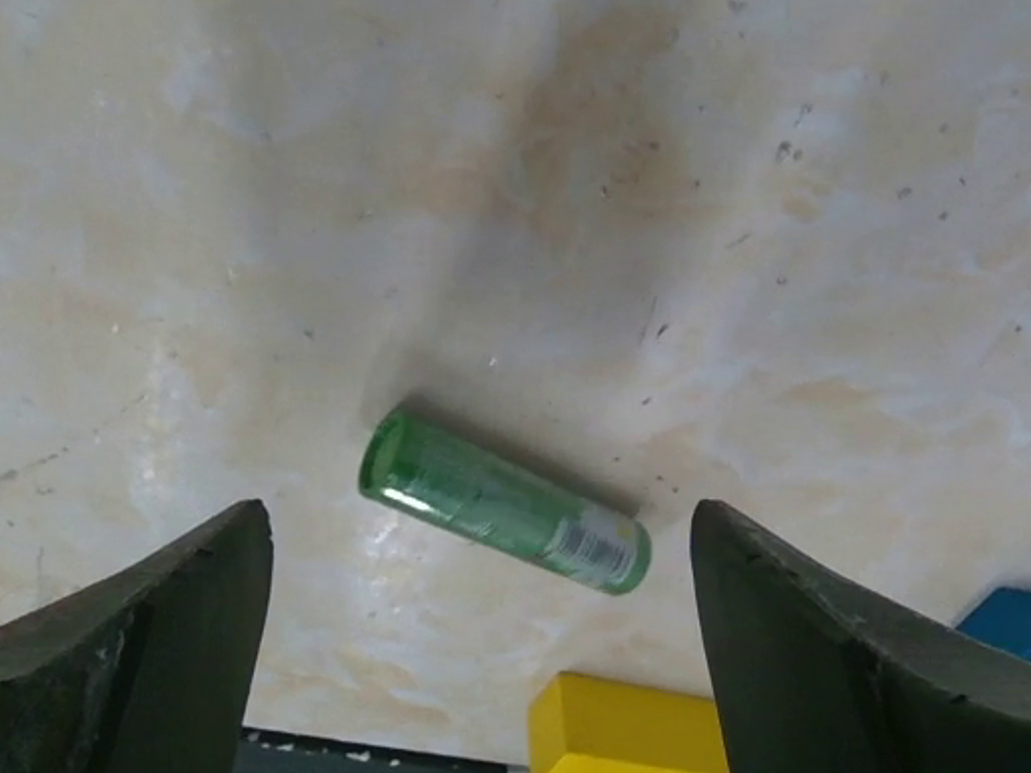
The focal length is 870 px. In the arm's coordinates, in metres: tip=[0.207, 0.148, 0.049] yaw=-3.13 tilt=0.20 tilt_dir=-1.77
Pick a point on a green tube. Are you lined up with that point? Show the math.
Green tube: at (436, 476)
Going straight down, the gripper lands at: (476, 380)
Offset right in the image ≈ -0.009 m
Offset up in the image ≈ -0.014 m
Image right, in the arm's axes = (cos(yaw), sin(yaw)) = (cos(-3.13), sin(-3.13)) = (-1.000, -0.012)
Image up, in the arm's axes = (-sin(yaw), cos(yaw)) = (0.012, -1.000)
Move = offset right × image right + offset up × image up = -0.009 × (-1.000, -0.012) + (-0.014) × (0.012, -1.000) = (0.009, 0.014) m
Target = tip + move = (0.207, 0.148) + (0.009, 0.014) = (0.216, 0.162) m
Distance to move = √(0.009² + 0.014²) = 0.017 m
Lined up (within 0.02 m)? 0.017 < 0.02, so yes
